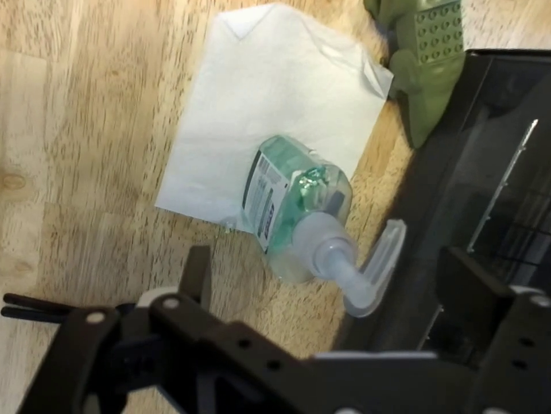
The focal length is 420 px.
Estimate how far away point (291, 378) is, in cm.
7.9
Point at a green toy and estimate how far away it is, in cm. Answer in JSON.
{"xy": [423, 20], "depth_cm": 26.2}
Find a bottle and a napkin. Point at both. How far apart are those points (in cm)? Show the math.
Bottle: at (296, 204), depth ≈ 23.0 cm
Napkin: at (291, 81), depth ≈ 30.9 cm
Difference across the image ≈ 9.2 cm
Depth difference = 30.9 − 23.0 = 7.9 cm
Distance = √(difference across the image² + depth difference²) = √(9.2² + 7.9²) = 12.1 cm
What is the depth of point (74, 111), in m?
0.291
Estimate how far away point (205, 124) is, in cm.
30.8
